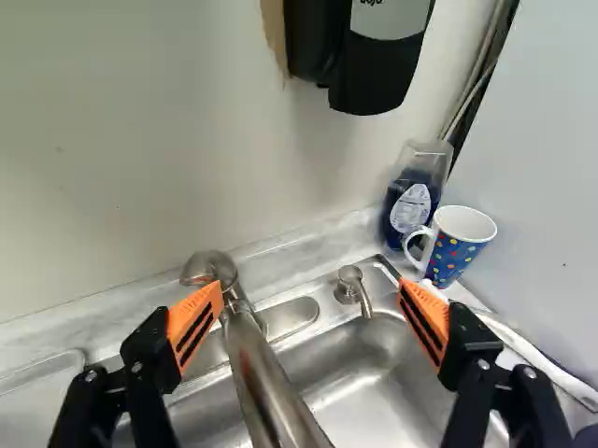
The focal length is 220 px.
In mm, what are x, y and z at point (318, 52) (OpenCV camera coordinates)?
(10, -165, 202)

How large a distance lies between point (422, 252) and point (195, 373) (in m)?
0.433

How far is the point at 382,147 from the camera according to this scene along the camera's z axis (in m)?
0.381

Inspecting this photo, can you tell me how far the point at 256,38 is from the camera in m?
0.226

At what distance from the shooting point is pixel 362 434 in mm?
432

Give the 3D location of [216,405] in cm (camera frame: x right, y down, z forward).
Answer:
(-15.0, 28.4, 36.1)

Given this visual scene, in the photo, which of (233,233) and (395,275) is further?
(395,275)

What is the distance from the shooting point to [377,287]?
441mm

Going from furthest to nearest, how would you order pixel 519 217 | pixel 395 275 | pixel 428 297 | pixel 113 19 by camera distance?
1. pixel 395 275
2. pixel 519 217
3. pixel 113 19
4. pixel 428 297

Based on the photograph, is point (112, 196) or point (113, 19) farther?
point (112, 196)

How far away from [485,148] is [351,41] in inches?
11.20

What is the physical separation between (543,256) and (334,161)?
329 millimetres

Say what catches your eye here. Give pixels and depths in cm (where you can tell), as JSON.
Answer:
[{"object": "faucet", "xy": [257, 373], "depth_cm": 15.4}, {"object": "black dispenser", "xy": [374, 61], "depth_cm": 19.4}, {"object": "soap pump", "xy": [351, 288]}, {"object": "dark-blue bottle", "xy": [410, 206], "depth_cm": 38.9}]

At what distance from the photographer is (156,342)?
112 mm

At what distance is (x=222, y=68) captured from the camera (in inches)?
9.09

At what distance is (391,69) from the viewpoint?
0.205 meters

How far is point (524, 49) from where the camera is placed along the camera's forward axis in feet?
0.851
